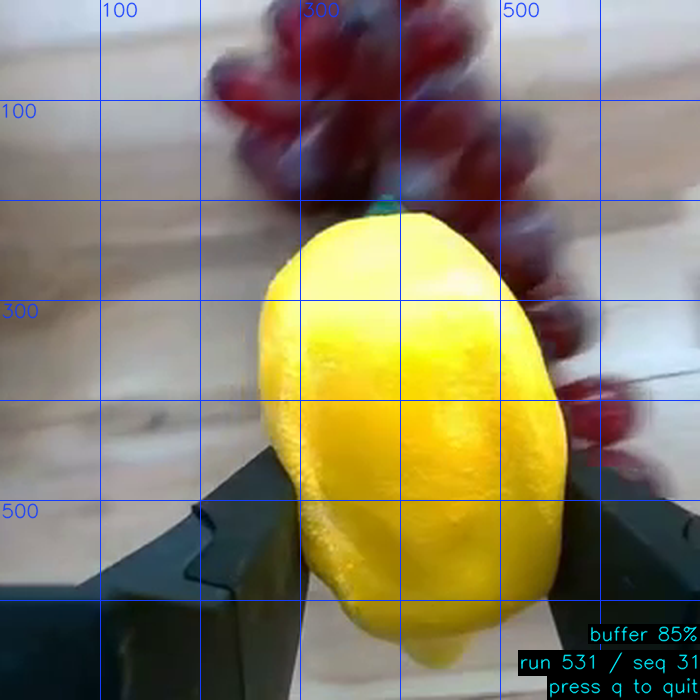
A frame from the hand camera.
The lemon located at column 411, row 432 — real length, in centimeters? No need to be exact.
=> 6 centimeters.
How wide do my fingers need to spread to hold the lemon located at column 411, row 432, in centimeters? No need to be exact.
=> 4 centimeters.
